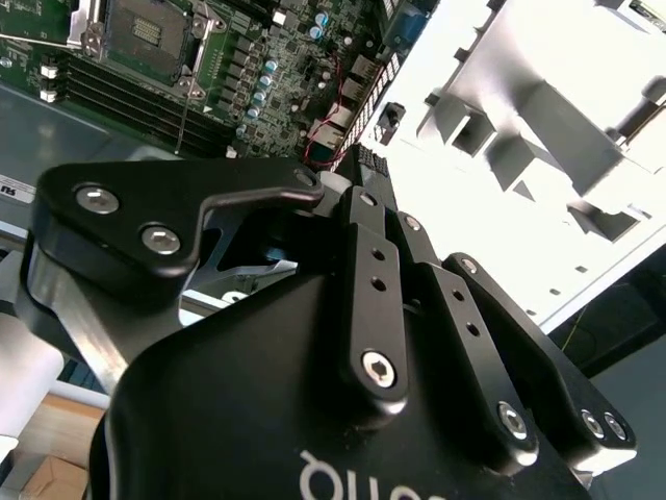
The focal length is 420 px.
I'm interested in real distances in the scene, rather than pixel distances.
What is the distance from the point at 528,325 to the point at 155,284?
0.094 metres

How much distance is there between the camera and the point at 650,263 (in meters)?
1.446

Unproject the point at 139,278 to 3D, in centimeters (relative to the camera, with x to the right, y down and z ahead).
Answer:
(-3.2, 0.5, 6.9)

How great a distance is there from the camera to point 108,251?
68 mm

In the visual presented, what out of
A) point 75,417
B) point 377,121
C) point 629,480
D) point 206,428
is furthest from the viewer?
point 629,480

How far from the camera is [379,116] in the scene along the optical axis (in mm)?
184

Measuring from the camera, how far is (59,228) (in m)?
0.068

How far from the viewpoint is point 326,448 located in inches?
2.41

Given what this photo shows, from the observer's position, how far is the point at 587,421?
89mm

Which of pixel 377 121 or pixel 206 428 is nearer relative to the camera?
pixel 206 428

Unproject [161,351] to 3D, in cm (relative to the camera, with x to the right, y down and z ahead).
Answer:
(-2.5, 1.5, 6.1)

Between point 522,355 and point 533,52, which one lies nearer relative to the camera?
point 522,355

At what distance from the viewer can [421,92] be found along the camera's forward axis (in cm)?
17.6

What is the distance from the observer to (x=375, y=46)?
0.295m

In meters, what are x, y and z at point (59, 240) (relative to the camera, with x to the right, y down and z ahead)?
(-0.046, -0.001, 0.069)

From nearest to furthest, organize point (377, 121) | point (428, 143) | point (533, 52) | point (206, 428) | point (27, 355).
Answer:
point (206, 428), point (377, 121), point (533, 52), point (428, 143), point (27, 355)

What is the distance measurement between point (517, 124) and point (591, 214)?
128mm

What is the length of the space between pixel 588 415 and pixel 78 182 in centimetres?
11.6

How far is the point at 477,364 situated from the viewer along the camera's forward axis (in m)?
0.082

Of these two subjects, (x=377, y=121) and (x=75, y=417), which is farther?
(x=75, y=417)

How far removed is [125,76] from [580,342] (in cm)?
195.5

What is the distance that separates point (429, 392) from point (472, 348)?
0.045ft

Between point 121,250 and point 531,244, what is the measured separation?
1.452 ft
